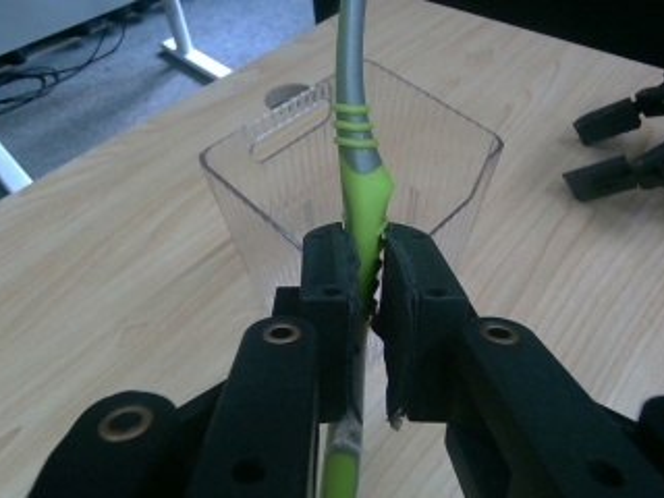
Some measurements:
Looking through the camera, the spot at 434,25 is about 0.51 m away.
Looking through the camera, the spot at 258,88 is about 0.44 m away.
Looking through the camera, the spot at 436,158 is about 0.25 m away.
